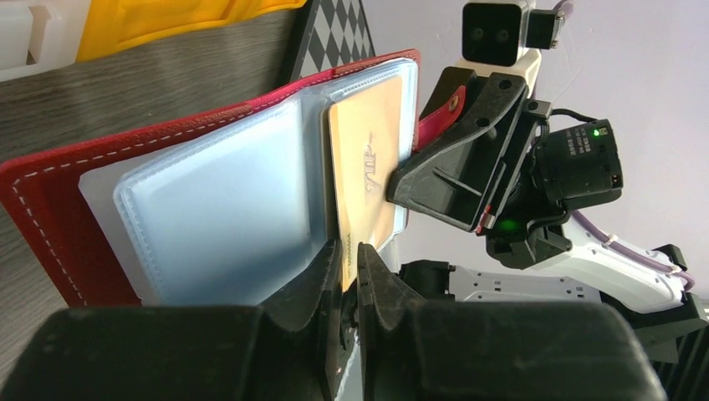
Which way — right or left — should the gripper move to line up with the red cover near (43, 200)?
Left

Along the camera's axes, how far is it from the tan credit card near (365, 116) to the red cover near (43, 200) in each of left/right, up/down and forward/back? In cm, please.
Left: 6.9 cm, down: 3.1 cm, back: 6.0 cm

